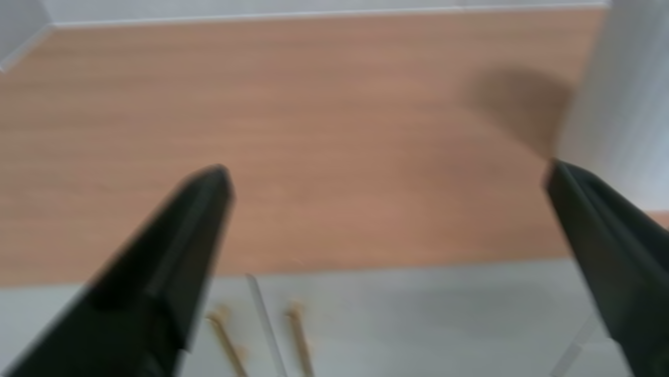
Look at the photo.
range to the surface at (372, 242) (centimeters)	41
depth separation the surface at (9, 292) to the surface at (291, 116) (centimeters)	16
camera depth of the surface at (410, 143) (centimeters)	52
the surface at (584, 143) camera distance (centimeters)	43
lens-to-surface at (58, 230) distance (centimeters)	44
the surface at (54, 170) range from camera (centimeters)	51
